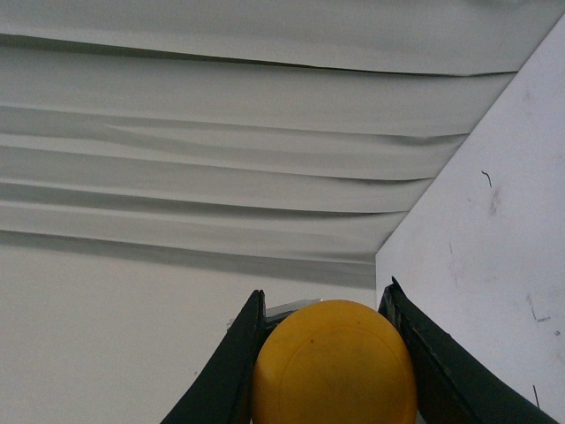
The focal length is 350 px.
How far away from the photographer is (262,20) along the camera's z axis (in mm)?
345

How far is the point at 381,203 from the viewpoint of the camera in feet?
2.247

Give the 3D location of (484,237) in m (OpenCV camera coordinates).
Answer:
(0.261, 0.027, 0.453)

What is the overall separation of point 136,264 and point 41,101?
57.0 centimetres

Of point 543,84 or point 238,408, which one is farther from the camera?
point 543,84

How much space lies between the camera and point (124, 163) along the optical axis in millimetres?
562

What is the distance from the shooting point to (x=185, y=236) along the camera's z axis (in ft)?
2.696

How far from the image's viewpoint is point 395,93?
423mm

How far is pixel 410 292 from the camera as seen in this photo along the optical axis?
0.680 metres

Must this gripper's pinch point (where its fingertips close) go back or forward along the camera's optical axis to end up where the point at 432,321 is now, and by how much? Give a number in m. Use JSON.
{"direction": "back", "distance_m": 0.018}

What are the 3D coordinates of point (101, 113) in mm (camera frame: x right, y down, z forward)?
(-227, -129, 438)

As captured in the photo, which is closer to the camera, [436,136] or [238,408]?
[238,408]

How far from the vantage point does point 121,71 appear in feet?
1.303

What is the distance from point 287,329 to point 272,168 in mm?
496

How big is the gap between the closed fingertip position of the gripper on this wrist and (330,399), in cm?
3.3

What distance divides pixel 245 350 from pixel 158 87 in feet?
1.323

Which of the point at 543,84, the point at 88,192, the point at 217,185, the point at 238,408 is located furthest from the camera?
the point at 88,192

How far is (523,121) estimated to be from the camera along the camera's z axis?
39.5 cm

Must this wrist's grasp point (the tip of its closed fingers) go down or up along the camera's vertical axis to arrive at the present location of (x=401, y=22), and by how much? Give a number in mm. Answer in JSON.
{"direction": "up", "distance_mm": 213}

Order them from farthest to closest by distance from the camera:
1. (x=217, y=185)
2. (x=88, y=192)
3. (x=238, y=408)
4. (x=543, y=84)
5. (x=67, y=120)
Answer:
(x=88, y=192) → (x=217, y=185) → (x=67, y=120) → (x=543, y=84) → (x=238, y=408)

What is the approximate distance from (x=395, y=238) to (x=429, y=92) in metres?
0.431

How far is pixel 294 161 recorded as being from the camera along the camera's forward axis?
547mm

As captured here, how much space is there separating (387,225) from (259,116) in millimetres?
446

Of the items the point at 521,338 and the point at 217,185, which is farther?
the point at 217,185

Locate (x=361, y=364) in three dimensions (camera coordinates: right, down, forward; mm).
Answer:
(16, 31, 73)

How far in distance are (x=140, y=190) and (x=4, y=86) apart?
0.836 feet

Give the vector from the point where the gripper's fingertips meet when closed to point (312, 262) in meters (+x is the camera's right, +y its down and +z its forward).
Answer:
(0.069, 0.102, 0.843)
